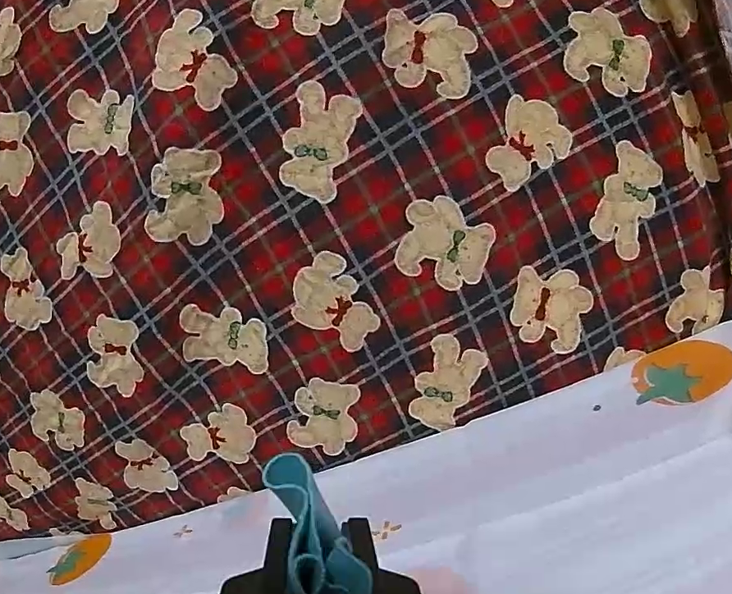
The real-world distance between the teal cloth located at (x=312, y=552) and the surface at (x=698, y=104) is approximately 41.3 centimetres.
The camera sees the teal cloth located at (x=312, y=552) at a depth of 8.4 centimetres.
The photo places the surface at (x=185, y=370) at a depth of 39.3 centimetres.
The surface at (x=698, y=104) is at a depth of 31.4 centimetres.
The surface at (x=552, y=360) is at a depth of 38.7 centimetres.
